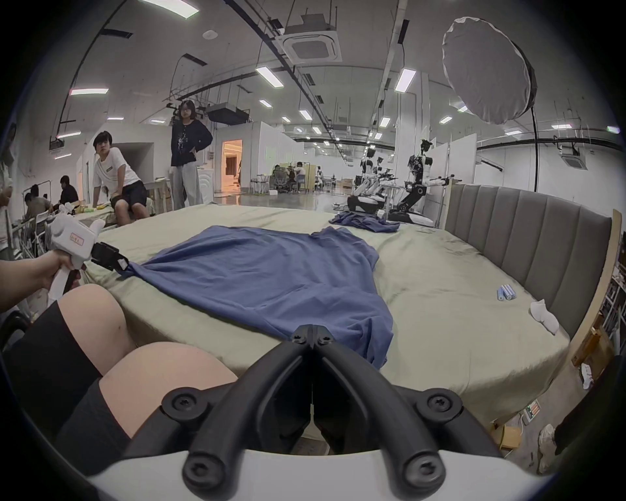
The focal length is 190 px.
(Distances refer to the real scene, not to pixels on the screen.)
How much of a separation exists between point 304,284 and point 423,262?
1.383 ft

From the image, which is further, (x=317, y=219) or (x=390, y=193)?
(x=390, y=193)

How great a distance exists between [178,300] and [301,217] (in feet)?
2.714

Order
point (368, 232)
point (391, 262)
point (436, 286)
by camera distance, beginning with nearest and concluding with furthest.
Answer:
point (436, 286) < point (391, 262) < point (368, 232)

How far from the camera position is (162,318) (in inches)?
8.94

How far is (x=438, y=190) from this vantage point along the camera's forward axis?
3131 mm

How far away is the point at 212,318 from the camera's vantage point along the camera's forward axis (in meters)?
0.255

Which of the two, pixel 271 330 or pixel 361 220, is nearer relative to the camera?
pixel 271 330

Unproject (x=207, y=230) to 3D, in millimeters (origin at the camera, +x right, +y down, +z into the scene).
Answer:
(-423, -82, 662)

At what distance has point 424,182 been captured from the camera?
2.203 metres

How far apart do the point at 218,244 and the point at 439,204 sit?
391.0 cm

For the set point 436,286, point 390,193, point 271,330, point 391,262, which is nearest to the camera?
point 271,330

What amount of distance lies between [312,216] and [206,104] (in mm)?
8622

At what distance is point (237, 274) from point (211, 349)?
202 millimetres

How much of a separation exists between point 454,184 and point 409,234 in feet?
1.968

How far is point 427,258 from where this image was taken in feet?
1.885

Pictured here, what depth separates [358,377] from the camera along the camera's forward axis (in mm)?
65

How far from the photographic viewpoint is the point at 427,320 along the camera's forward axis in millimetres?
289

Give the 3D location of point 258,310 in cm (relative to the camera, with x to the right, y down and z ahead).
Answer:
(-8.4, 9.1, 26.8)

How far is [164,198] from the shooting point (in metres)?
2.703

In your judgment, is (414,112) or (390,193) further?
(414,112)

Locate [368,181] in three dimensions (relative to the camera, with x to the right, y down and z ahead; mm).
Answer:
(1287, -1615, 3986)

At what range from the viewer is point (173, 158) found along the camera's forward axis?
1786mm
